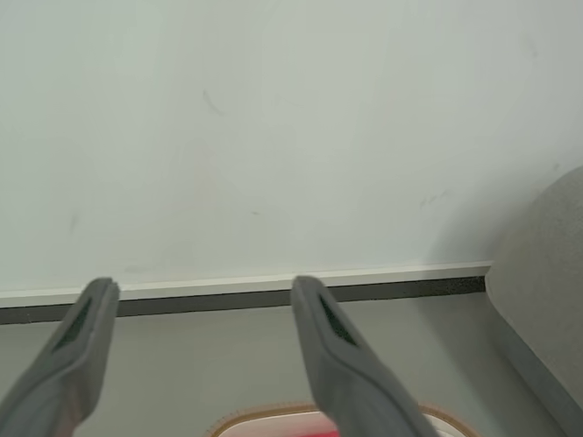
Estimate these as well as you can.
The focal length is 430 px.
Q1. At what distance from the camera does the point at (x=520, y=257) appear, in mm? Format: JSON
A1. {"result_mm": 657}

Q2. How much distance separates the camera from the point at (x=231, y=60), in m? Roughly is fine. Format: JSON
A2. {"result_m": 0.55}

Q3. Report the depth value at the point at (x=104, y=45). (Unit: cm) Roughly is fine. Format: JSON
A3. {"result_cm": 49}

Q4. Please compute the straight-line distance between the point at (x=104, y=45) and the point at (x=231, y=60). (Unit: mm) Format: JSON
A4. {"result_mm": 155}

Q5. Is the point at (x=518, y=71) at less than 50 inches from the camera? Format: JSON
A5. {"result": true}

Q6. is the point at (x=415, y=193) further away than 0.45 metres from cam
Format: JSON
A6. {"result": true}

